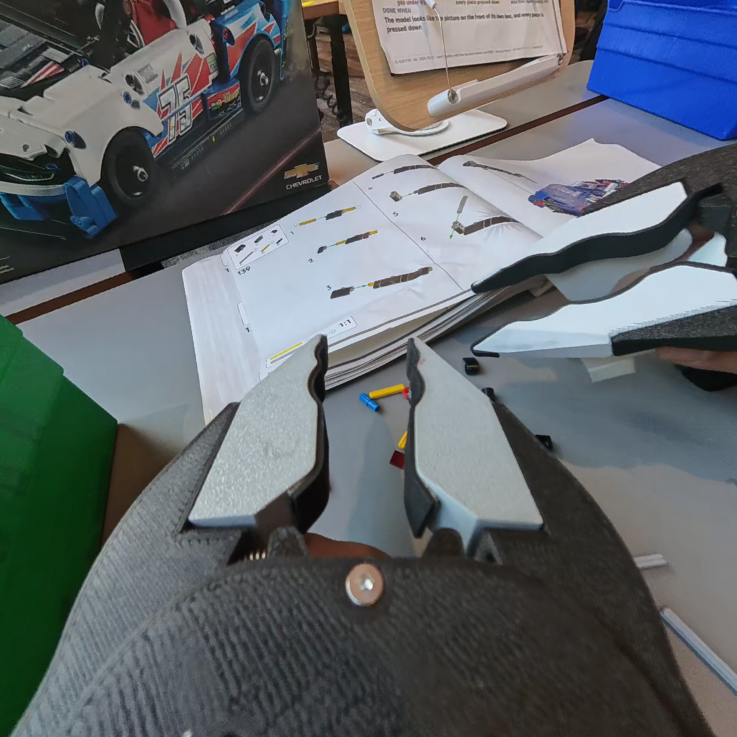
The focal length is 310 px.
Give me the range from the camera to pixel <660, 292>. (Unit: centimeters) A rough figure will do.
13 cm
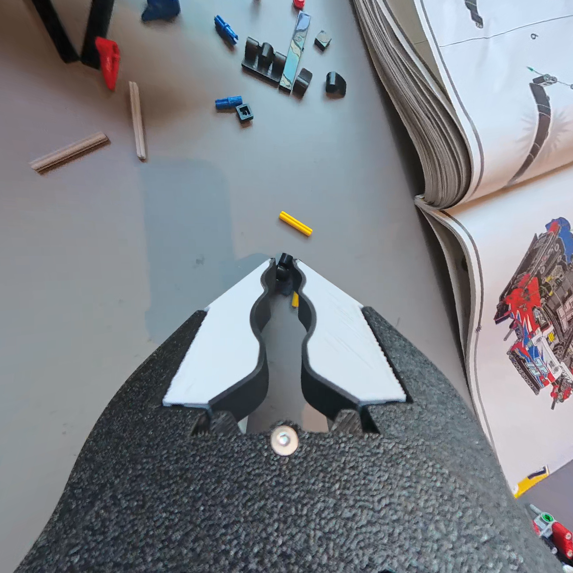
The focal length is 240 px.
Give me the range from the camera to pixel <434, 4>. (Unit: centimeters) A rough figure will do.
13 cm
